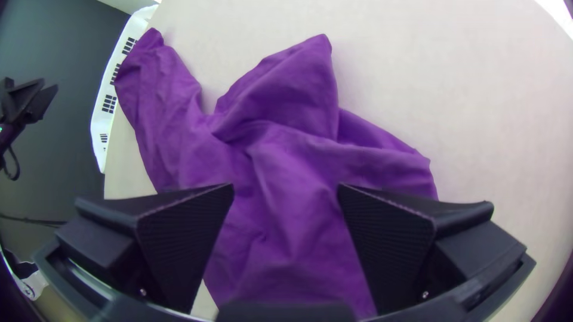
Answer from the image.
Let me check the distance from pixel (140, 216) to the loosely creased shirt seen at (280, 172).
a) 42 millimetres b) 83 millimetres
b
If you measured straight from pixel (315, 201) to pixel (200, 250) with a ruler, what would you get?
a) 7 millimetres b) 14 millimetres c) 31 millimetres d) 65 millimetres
d
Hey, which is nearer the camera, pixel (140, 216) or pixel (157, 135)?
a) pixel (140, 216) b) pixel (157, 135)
a
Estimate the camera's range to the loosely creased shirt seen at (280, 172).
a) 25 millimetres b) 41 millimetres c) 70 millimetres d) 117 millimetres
d
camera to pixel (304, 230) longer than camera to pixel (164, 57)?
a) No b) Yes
a
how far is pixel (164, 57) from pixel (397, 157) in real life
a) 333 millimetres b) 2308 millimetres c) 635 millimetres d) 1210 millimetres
a
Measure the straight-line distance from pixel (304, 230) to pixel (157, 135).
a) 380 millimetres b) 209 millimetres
b
